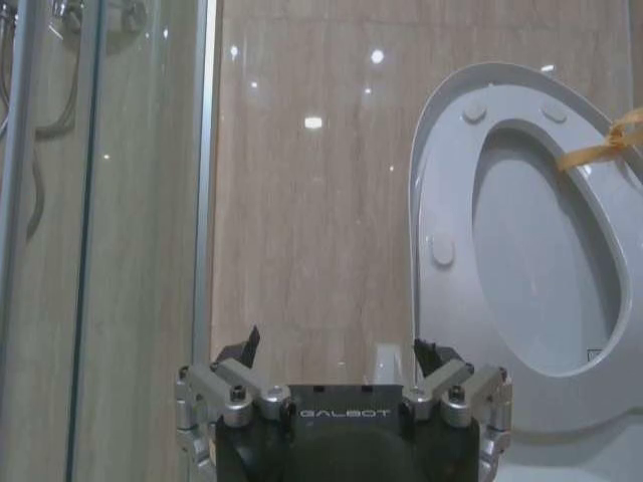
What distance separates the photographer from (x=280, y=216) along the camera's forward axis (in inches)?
30.56

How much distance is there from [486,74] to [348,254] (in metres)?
0.390

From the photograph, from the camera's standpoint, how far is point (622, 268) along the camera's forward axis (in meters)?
0.445

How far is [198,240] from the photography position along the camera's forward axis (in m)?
0.754

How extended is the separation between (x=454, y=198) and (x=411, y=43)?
0.496 m

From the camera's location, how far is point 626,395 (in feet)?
1.409

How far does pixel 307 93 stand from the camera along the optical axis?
824 millimetres

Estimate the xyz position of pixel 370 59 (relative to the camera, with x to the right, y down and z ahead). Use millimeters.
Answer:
(121, -362, 838)

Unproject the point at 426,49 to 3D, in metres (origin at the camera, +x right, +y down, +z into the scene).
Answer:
(0.269, -0.385, 0.842)

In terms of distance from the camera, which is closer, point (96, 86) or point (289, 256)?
point (96, 86)

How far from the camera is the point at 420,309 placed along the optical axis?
1.426 feet

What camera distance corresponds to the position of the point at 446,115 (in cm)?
55.0

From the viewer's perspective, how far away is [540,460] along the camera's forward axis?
457 millimetres

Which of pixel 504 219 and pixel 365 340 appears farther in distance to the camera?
pixel 365 340

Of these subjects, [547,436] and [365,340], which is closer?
[547,436]

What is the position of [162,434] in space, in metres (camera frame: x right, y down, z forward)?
(-0.330, 0.289, 0.665)

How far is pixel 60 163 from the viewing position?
804mm

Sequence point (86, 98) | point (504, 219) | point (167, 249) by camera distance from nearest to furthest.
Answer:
point (86, 98) < point (504, 219) < point (167, 249)

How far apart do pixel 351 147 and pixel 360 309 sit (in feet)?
0.984

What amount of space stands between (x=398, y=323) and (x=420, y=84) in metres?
0.459

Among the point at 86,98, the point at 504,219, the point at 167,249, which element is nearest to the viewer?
the point at 86,98

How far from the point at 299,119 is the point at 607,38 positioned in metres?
0.825

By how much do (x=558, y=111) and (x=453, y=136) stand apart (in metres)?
0.179
